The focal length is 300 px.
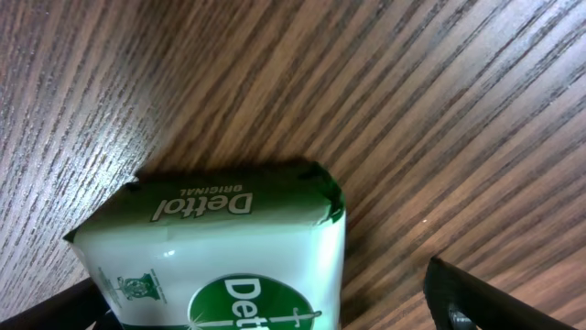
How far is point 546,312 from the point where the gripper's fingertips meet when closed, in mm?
91

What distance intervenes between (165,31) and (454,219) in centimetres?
8.7

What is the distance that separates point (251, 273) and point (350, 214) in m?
0.04

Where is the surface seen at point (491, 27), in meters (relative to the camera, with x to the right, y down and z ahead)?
(0.041, -0.028, 0.060)

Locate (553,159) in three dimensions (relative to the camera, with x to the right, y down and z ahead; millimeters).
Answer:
(66, -1, 74)

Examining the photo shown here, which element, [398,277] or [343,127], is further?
[398,277]

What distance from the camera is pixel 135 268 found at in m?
0.06

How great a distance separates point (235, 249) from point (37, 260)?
8.1 centimetres

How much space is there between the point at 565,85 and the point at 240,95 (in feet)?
0.24

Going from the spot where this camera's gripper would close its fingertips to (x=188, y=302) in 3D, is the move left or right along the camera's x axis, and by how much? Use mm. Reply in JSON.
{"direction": "left", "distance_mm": 22}

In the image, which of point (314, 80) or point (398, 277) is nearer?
point (314, 80)

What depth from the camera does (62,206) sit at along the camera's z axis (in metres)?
0.08

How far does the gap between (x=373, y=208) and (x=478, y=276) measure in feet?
0.15

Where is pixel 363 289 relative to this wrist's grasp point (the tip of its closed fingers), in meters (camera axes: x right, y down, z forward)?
(0.024, 0.007, 0.003)

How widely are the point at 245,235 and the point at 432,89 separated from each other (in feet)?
0.17

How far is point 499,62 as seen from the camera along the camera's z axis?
0.06 metres

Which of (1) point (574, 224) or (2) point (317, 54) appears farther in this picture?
(1) point (574, 224)

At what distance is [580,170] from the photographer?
0.07 metres

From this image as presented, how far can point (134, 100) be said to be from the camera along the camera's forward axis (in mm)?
69

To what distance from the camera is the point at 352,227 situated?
3.36 inches

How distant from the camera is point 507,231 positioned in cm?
8.5

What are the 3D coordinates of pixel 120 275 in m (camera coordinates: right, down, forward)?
(-0.035, 0.023, 0.062)

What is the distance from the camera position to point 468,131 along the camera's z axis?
0.07 meters

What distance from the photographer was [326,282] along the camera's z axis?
2.46 inches
